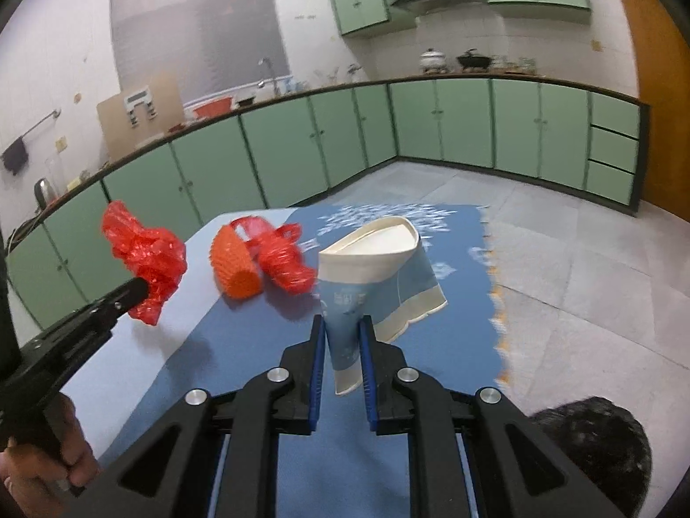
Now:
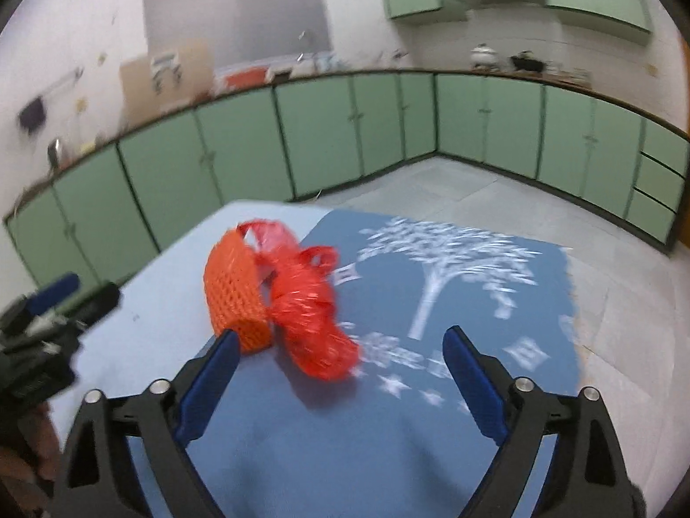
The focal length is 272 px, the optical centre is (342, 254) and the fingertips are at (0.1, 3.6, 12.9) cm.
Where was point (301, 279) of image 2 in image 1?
[277, 242]
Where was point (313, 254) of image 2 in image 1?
[285, 231]
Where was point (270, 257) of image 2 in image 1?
[255, 239]
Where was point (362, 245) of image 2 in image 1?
[321, 226]
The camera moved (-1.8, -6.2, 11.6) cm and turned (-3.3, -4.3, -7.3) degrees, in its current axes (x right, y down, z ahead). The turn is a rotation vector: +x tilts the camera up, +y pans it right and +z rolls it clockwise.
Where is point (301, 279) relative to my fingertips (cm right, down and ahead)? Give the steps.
Match in image 1: (277, 242)
Lens distortion: small
Corrected for the turn = (277, 242) rotated by (3.3, 4.3, 7.3) degrees = (301, 220)
Parallax in y = 220 − 279 = -59 px
Pixels from centre = 220 − 254 = -34 px
Depth = (focal length × move down − pixels from centre × move ahead) / parallax = (272 × (-6.2) − (-34) × 11.6) / (-59) = (-1686.4 − (-394.4)) / (-59) = -1292 / (-59) = 21.9 cm
Right of the camera = (x − centre x) × depth / focal length = (301 − 342) × 21.9 / 272 = -3.3 cm
Down from the camera = (y − centre y) × depth / focal length = (279 − 254) × 21.9 / 272 = 2.0 cm
Offset = (right, down, depth) − fingertips = (-3.3, 2.0, 21.9) − (0.1, 3.6, 12.9) = (-3.4, -1.6, 9.0) cm
Between the fingers? no
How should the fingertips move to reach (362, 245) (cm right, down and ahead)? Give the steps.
Match in image 1: (321, 226)
Lens distortion: small
Corrected for the turn = (321, 226) rotated by (3.3, 4.3, 7.3) degrees = (346, 209)
Parallax in y = 209 − 245 = -36 px
Pixels from centre = 209 − 254 = -45 px
Depth = (focal length × move down − pixels from centre × move ahead) / parallax = (272 × (-6.2) − (-45) × 11.6) / (-36) = (-1686.4 − (-522)) / (-36) = -1164.4 / (-36) = 32.3 cm
Right of the camera = (x − centre x) × depth / focal length = (362 − 342) × 32.3 / 272 = 2.4 cm
Down from the camera = (y − centre y) × depth / focal length = (245 − 254) × 32.3 / 272 = -1.1 cm
Offset = (right, down, depth) − fingertips = (2.4, -1.1, 32.3) − (0.1, 3.6, 12.9) = (2.3, -4.7, 19.4) cm
Between the fingers? no
